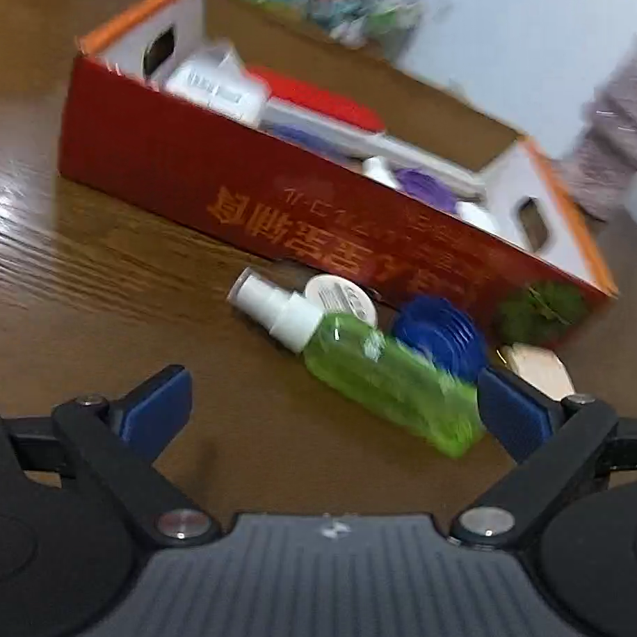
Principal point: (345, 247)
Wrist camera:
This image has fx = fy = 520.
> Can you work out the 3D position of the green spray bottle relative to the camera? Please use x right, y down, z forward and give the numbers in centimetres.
(0.4, 4.7, 22.5)
